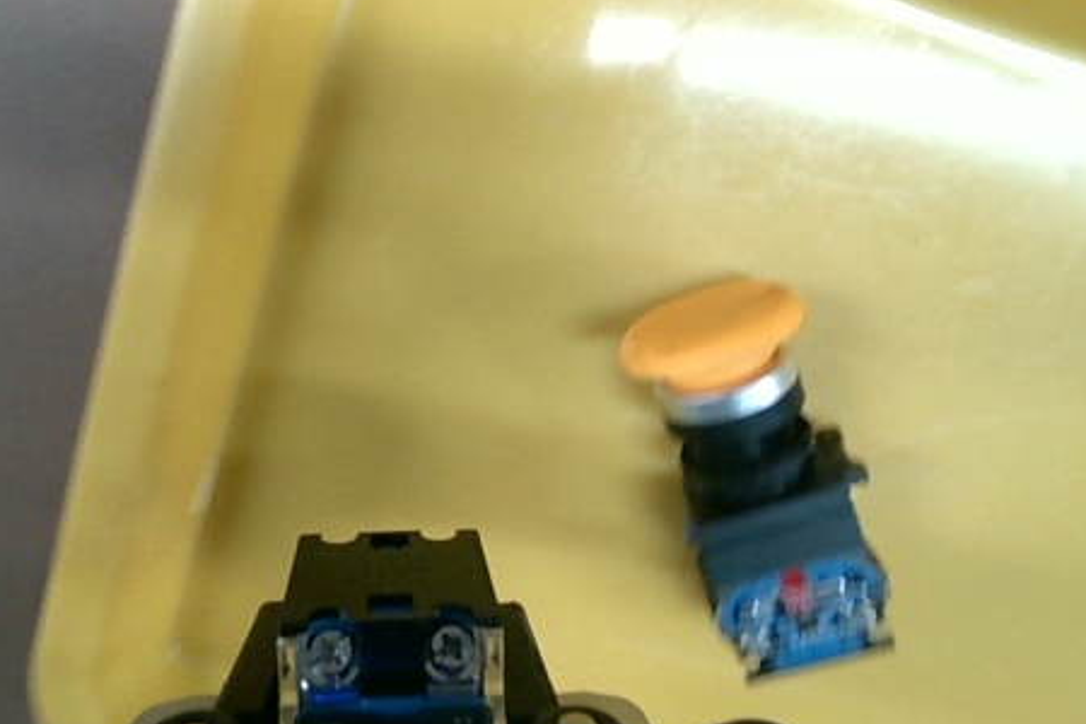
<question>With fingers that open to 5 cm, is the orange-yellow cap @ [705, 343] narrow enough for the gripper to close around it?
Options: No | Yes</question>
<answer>Yes</answer>
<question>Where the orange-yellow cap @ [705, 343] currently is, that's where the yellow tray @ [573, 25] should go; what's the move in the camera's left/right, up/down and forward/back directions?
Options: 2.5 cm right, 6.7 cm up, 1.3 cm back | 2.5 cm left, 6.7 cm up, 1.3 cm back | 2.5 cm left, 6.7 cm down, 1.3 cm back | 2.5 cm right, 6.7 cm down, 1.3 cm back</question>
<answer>2.5 cm right, 6.7 cm down, 1.3 cm back</answer>
